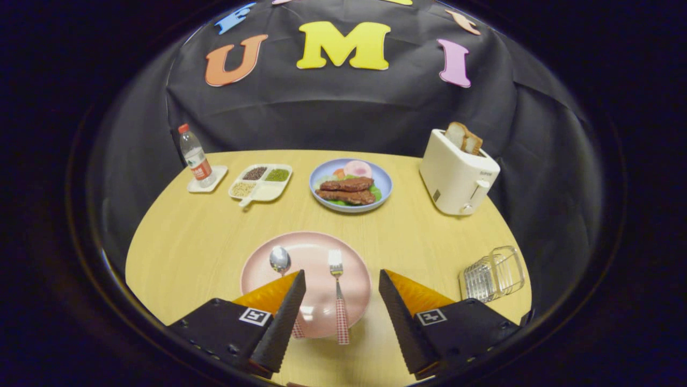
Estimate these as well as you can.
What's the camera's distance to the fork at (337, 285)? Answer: It's roughly 23.8 centimeters from the lens.
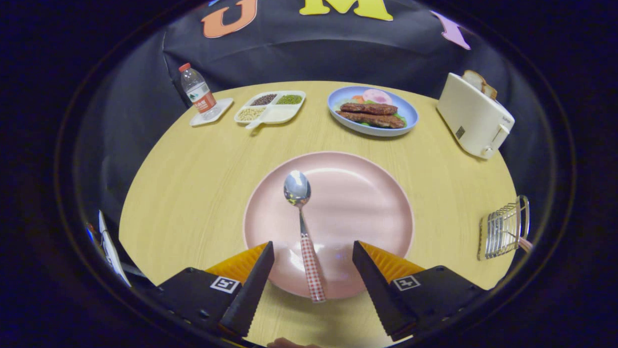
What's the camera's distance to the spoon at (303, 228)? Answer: It's roughly 17.3 centimeters from the lens.
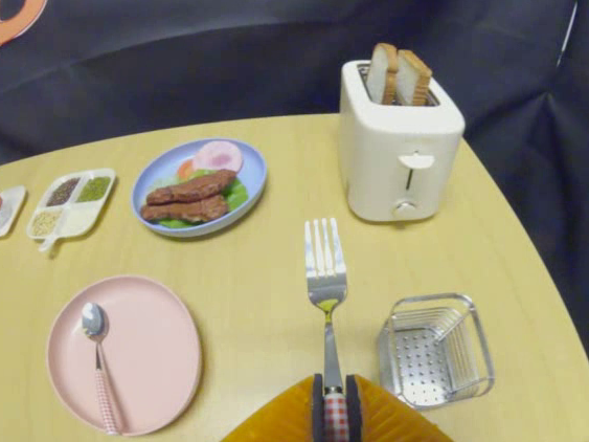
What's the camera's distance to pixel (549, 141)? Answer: It's roughly 69.1 centimeters from the lens.
